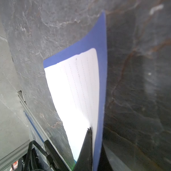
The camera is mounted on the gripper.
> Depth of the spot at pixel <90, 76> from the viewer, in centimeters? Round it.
8 cm
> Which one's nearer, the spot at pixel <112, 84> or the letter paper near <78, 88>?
the spot at pixel <112, 84>
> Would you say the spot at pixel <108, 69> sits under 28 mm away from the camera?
no
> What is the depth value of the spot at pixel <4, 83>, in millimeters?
336 mm
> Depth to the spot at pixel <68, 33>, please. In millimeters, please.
79 mm
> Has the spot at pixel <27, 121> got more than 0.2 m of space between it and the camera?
yes
